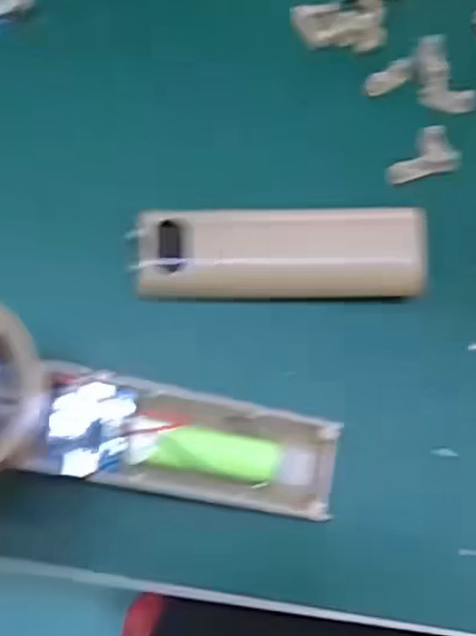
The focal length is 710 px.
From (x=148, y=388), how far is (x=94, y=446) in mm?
26

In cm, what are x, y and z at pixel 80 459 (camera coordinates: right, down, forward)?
(-5.1, 4.7, 23.2)

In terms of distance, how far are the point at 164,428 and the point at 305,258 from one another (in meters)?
0.09

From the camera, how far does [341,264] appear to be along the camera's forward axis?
27.1 cm

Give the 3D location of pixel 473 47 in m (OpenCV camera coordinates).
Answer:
(0.101, -0.114, 0.310)

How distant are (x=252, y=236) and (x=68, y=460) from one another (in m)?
0.11

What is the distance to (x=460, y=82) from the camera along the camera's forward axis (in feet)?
1.02

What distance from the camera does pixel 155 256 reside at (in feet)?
0.88

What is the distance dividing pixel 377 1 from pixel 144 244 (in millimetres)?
143

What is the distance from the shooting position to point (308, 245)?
272 millimetres

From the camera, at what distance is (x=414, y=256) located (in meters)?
0.27

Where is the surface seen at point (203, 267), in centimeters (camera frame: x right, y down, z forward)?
(-1.2, -1.8, 26.7)

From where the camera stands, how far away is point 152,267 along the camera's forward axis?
264 mm

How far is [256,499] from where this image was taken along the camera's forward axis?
0.798ft

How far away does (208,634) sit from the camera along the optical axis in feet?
1.23

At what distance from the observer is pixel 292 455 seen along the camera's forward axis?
0.827 feet

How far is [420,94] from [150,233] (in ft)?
0.42
